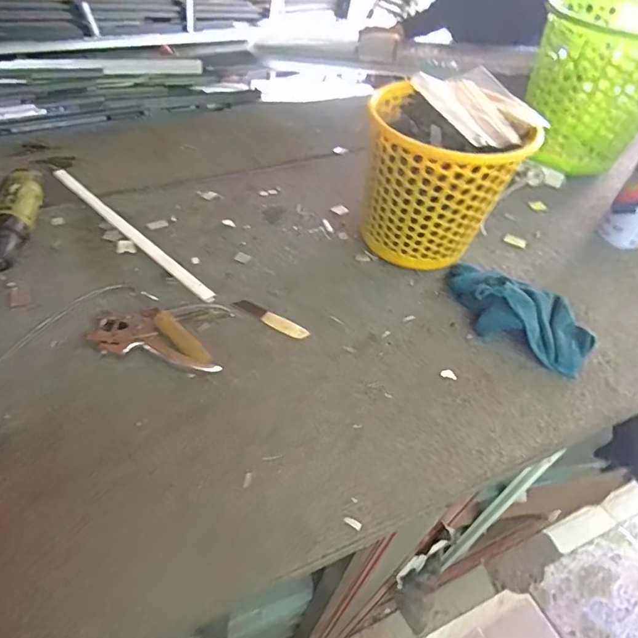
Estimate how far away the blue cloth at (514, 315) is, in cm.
61.4
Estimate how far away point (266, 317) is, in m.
0.607
